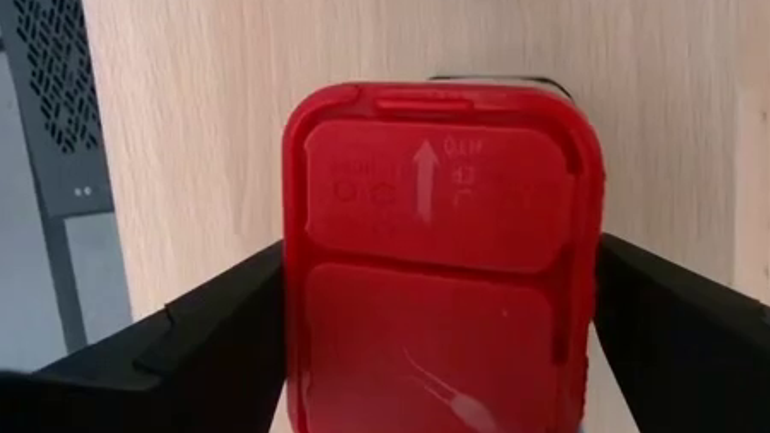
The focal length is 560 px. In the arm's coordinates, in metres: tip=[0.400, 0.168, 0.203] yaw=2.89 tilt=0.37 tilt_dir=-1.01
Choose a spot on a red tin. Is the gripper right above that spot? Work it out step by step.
Red tin: pixel (438, 278)
Spot straight below the gripper: (452, 261)
Error right in the image ≈ 0.004 m
Error up in the image ≈ 0.006 m, ignoring height (the point only appears below the landing spot because of the viewpoint)
Image right, in the arm's axes = (cos(yaw), sin(yaw)) = (cos(2.89), sin(2.89)) = (-0.969, 0.249)
Image up, in the arm's axes = (-sin(yaw), cos(yaw)) = (-0.249, -0.969)
Move = error right * image right + error up * image up = 0.004 * (-0.969, 0.249) + 0.006 * (-0.249, -0.969) = (-0.005, -0.005) m
New position = tip + move = (0.400, 0.168) + (-0.005, -0.005) = (0.395, 0.163) m
Length of the move = sqrt((-0.005)^2 + (-0.005)^2) = 0.007 m
Lined up (within 0.02 m)? 0.007 < 0.02, so yes
